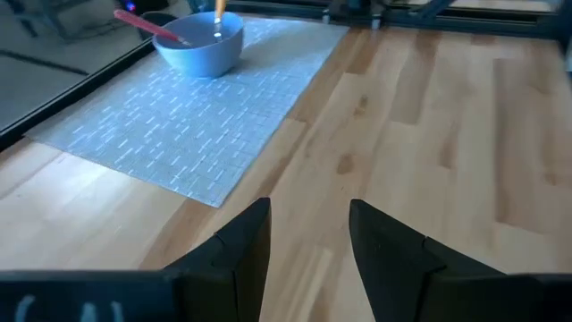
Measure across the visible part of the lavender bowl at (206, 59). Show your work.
Actual size ≈ 14.2 cm
Edges: (153, 42), (242, 46)
Size in the image = √((242 − 153)² + (46 − 42)²) = 89 px
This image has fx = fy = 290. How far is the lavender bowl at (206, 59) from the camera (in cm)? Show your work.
Distance = focal length × actual size / size in the image = 290 × 14.2 / 89 = 46.3 cm
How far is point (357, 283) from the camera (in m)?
0.25
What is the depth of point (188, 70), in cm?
47.4
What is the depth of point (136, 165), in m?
0.38
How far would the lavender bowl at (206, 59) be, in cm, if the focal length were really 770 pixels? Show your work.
Distance = focal length × actual size / size in the image = 770 × 14.2 / 89 = 122.9 cm
